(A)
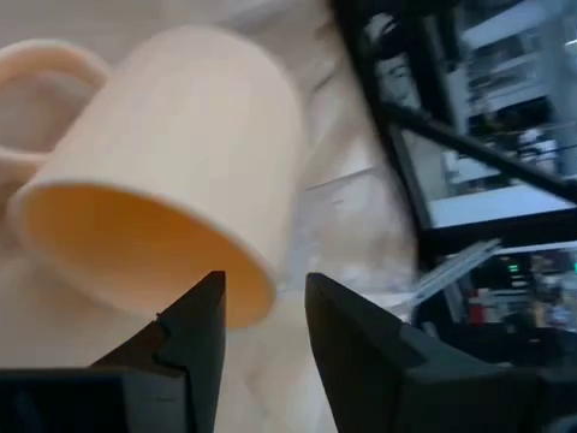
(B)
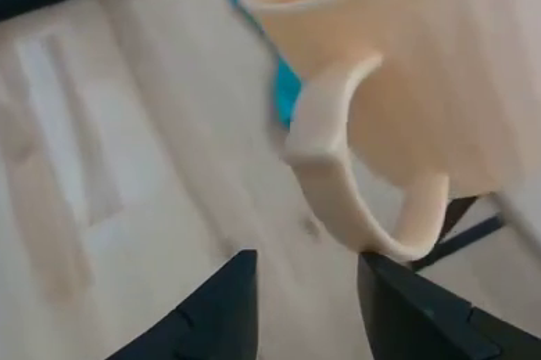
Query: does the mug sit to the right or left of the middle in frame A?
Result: left
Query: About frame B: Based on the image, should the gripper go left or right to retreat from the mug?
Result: left
